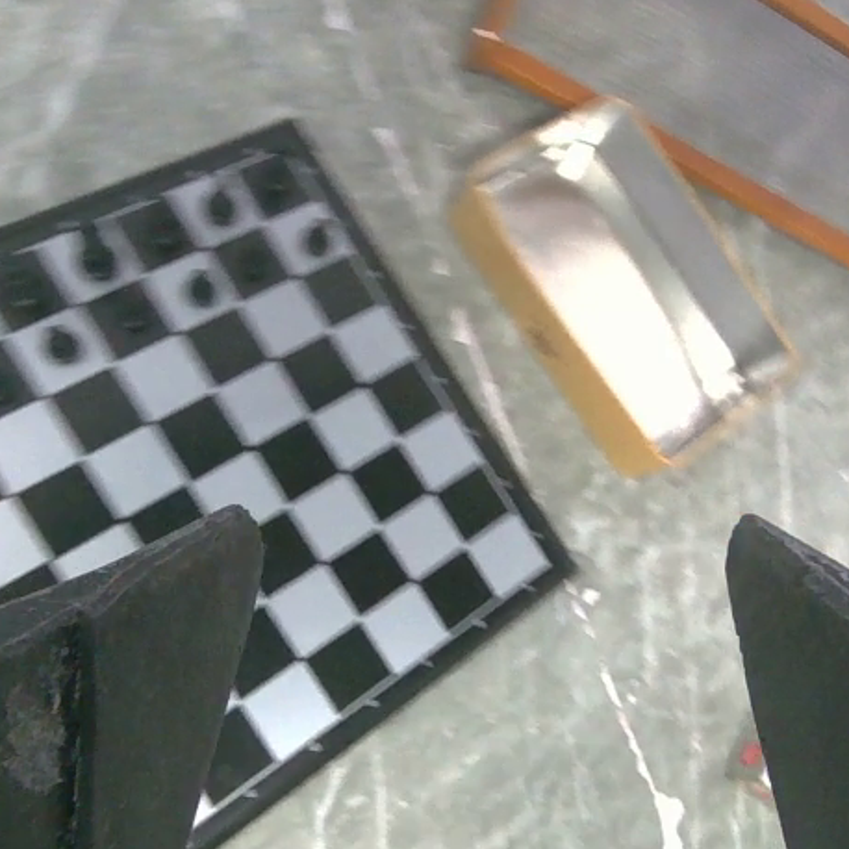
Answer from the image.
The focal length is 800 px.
**Say how far the tool tip is from the board at 151,362. I need it in centimeters. Leave out the unit.**
27.9

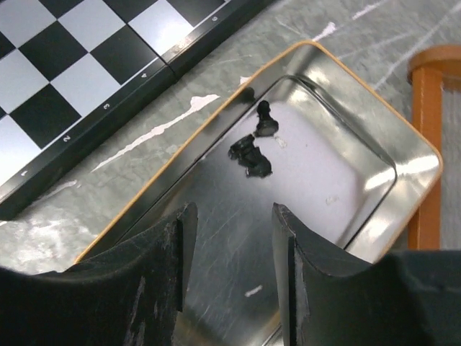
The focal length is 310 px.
**Say how far the tool tip is from the board at 52,66. I need it in centimeters. Leave out the unit.**
15.7

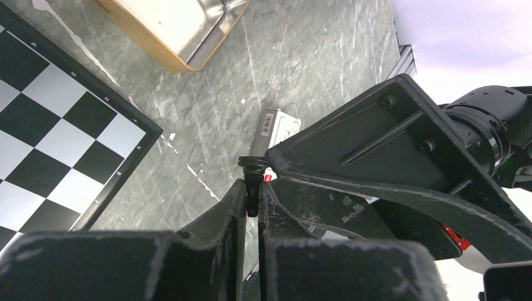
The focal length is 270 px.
**Say how far the tool tip is from the black-and-white checkered board at 71,140. I need it in centimeters. Leave out the unit.**
19.0

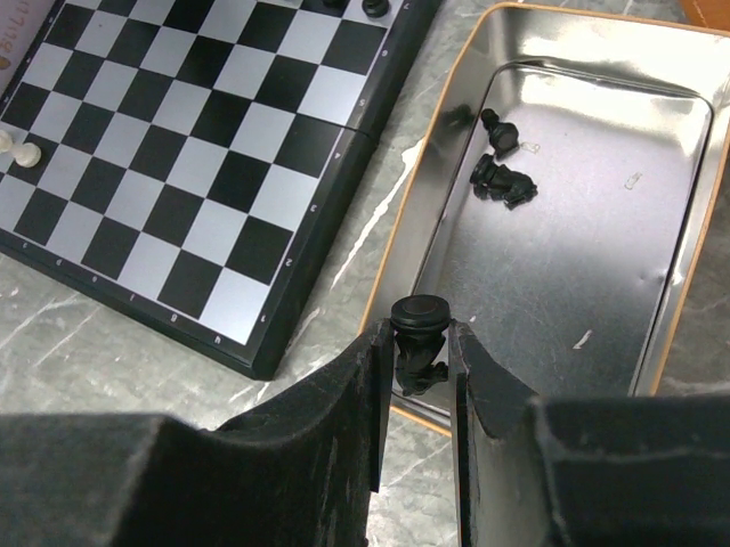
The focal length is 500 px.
**Say how far the tool tip is from the black pawn at 503,131. I need it in centimeters. Leave out the unit.**
14.2

